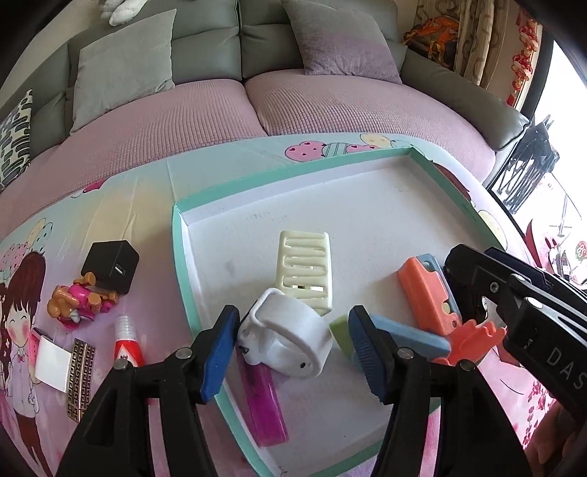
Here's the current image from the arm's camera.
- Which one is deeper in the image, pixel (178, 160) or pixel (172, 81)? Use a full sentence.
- Of pixel (172, 81) and pixel (178, 160), the more remote from the camera is pixel (172, 81).
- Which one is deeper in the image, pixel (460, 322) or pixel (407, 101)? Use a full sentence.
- Of pixel (407, 101) and pixel (460, 322), the more remote from the camera is pixel (407, 101).
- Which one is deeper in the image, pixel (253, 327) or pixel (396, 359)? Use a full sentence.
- Of pixel (396, 359) and pixel (253, 327), the more remote from the camera is pixel (253, 327).
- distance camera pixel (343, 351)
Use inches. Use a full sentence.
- The camera sees pixel (343, 351) at a depth of 5.7 in.
